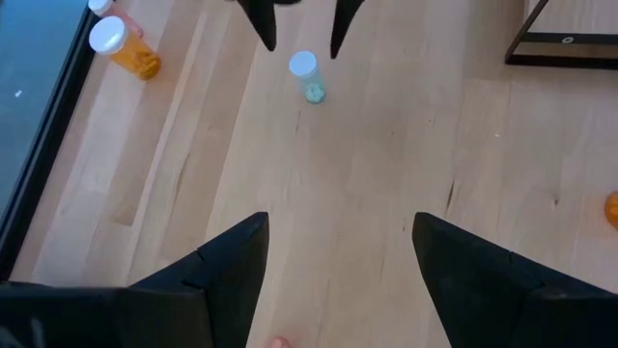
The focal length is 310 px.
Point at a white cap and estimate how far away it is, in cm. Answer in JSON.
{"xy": [110, 30], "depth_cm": 34.5}
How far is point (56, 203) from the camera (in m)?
0.39
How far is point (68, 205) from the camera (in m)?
0.38
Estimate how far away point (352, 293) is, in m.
0.29
